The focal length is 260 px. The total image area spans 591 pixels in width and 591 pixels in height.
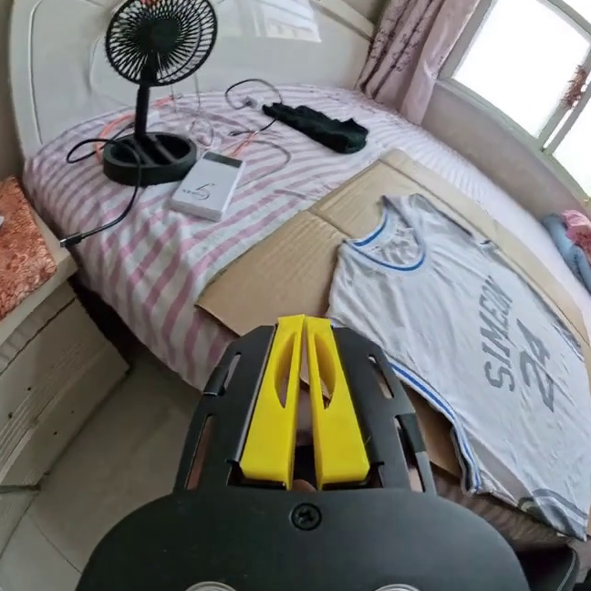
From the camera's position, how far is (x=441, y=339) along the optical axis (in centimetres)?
43.9

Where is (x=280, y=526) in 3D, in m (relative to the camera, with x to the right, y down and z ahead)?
(-0.003, 0.049, 0.040)

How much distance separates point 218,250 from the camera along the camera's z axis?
432 millimetres

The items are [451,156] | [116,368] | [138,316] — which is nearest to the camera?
[138,316]

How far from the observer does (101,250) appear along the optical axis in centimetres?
39.0

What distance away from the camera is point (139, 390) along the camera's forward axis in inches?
34.93

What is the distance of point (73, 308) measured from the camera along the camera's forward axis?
501 mm

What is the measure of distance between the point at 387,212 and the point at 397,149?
2.493 ft

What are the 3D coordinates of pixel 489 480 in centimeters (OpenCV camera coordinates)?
(34.3, 31.3, 29.4)

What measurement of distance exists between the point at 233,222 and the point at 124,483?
1011 mm

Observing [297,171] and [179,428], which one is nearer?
[297,171]

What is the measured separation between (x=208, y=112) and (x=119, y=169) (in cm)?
50.6

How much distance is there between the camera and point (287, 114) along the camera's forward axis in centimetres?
91.5

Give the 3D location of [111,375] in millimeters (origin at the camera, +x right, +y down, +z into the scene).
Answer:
(-682, 280, 774)

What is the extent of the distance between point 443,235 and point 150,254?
0.774 meters

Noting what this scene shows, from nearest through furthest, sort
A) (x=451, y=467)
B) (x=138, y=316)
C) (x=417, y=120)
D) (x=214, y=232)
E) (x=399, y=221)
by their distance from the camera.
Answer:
(x=451, y=467)
(x=138, y=316)
(x=214, y=232)
(x=399, y=221)
(x=417, y=120)

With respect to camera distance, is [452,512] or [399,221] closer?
[452,512]

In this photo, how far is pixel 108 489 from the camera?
0.635 meters

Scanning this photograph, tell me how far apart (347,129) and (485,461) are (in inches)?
47.36

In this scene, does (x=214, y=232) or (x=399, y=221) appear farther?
(x=399, y=221)

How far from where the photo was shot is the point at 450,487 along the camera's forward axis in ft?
0.966

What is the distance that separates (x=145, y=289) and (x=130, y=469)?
32.64 inches

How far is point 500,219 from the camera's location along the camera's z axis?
1.206 meters
